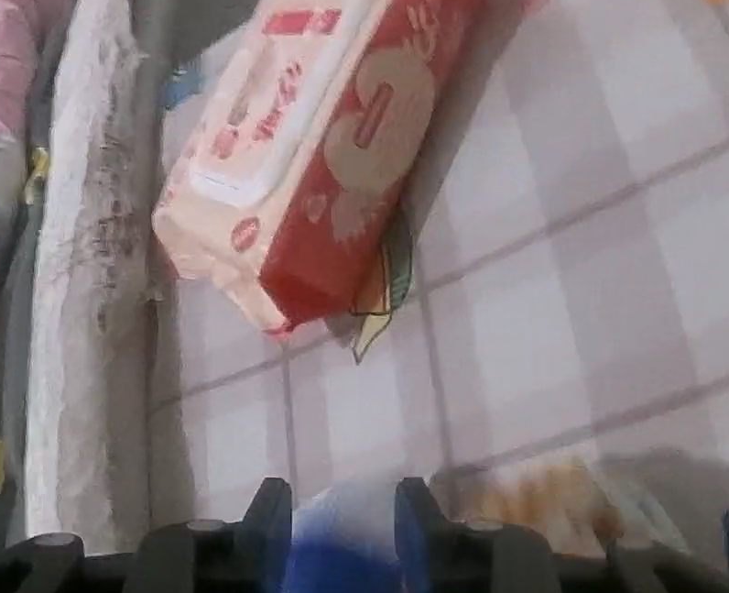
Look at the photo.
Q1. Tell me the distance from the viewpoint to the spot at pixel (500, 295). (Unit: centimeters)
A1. 24.2 centimeters

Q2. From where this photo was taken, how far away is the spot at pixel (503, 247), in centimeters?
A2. 24.7 centimeters

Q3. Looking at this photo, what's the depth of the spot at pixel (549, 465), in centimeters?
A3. 21.1 centimeters

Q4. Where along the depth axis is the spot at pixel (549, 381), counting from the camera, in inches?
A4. 8.7 inches

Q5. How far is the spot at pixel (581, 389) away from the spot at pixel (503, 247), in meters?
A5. 0.061 meters

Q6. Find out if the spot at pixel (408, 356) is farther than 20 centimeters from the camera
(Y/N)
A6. Y

